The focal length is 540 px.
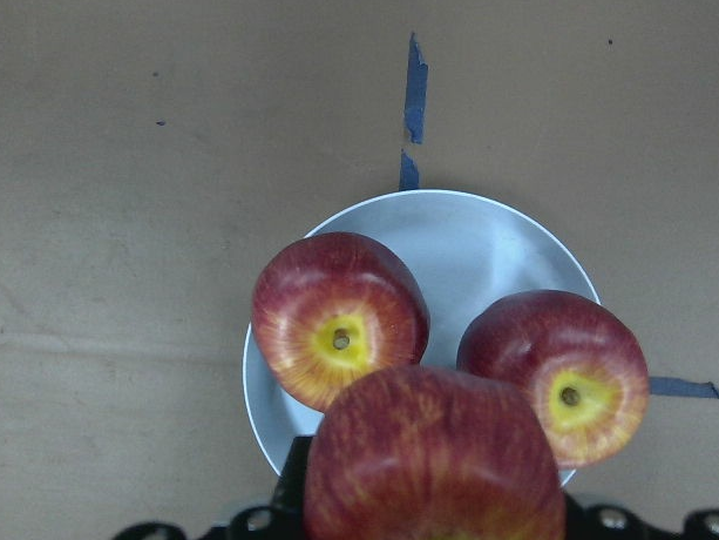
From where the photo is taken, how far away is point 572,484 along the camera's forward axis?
0.300 m

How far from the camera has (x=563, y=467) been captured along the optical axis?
0.219 metres

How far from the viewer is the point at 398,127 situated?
0.894ft

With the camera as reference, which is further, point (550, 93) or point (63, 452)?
point (63, 452)

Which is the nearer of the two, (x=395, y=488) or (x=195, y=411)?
(x=395, y=488)

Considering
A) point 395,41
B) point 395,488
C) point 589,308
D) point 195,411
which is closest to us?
point 395,488

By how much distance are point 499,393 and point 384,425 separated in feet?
0.098

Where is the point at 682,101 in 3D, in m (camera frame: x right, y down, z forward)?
(0.163, -0.085, 0.270)

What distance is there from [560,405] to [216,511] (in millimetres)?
198

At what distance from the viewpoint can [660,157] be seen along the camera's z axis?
27.3 cm

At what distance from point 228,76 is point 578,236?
0.196m

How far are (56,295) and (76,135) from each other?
3.29 inches

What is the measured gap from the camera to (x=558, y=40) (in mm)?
266

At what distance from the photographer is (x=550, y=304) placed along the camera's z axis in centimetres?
22.7

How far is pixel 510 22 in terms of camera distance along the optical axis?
26.6 cm

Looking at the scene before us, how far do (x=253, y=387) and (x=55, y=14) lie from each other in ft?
0.688

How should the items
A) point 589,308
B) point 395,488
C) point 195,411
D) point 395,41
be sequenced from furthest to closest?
point 195,411
point 395,41
point 589,308
point 395,488

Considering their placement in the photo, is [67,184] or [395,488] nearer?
[395,488]

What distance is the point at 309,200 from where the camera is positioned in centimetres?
27.8

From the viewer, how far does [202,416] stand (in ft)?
0.969

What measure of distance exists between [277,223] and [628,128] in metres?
0.185

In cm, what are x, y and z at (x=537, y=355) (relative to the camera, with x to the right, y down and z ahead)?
(7.1, 3.4, 21.5)

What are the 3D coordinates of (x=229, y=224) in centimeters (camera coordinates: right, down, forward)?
(-6.7, -2.3, 28.1)
